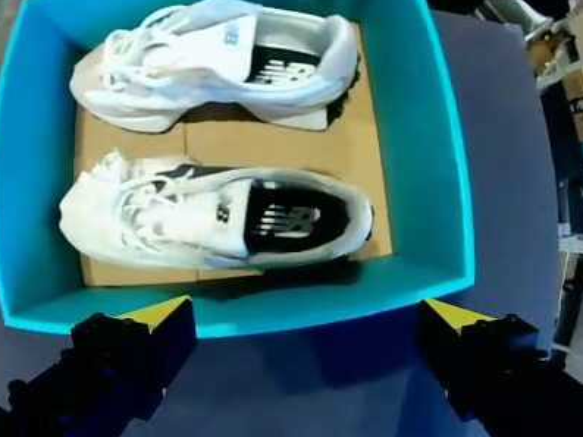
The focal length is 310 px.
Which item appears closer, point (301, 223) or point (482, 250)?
point (301, 223)

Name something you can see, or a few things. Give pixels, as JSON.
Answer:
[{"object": "box", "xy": [9, 167]}]

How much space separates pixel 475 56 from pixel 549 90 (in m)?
1.095

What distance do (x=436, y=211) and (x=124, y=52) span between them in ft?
0.976

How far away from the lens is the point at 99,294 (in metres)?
0.264

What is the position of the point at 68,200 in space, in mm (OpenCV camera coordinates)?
(-208, -12, 233)

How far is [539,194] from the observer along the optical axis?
1.161 feet

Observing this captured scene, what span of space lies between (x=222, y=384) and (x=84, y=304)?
0.587 feet

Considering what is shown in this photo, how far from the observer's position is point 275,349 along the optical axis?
1.053 feet

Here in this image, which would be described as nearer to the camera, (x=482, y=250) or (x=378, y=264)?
(x=378, y=264)

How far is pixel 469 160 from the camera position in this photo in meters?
0.342

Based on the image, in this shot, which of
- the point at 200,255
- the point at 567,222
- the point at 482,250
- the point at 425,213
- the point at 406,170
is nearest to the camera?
the point at 200,255

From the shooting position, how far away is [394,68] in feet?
0.845

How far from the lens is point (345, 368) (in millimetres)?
328

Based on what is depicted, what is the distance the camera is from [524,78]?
13.87 inches

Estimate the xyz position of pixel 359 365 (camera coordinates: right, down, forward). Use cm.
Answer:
(7.7, 17.6, 33.0)

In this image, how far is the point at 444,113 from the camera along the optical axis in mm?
197

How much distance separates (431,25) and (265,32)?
15.1 cm
